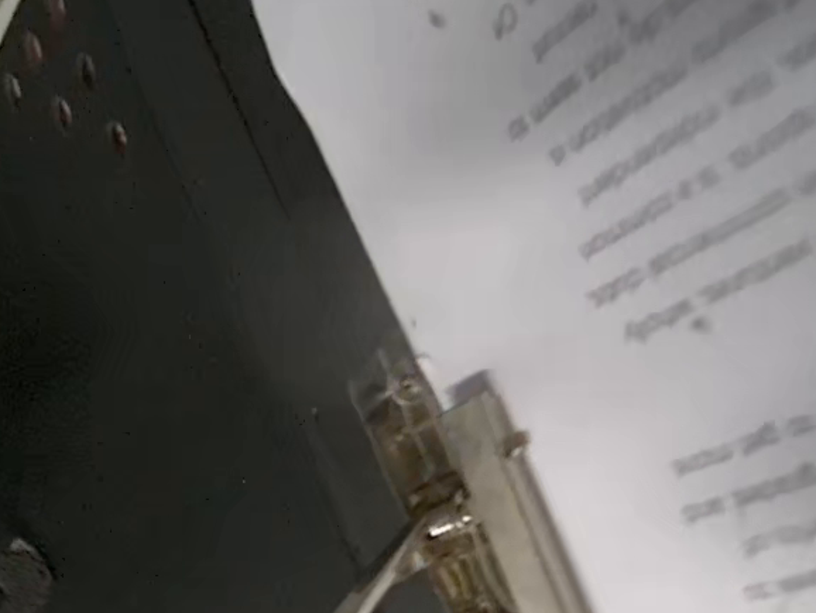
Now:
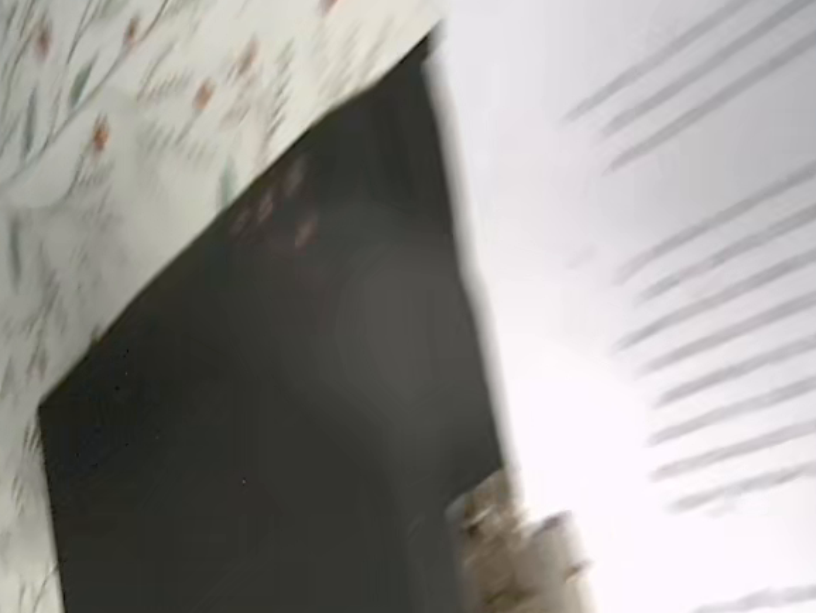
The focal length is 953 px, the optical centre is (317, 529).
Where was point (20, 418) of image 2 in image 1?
out of view
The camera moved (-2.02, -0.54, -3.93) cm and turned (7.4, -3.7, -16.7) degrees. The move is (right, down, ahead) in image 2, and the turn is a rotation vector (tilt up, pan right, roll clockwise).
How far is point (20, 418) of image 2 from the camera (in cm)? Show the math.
In image 1: out of view, so can't triangulate
Depth ≈ 46.4 cm
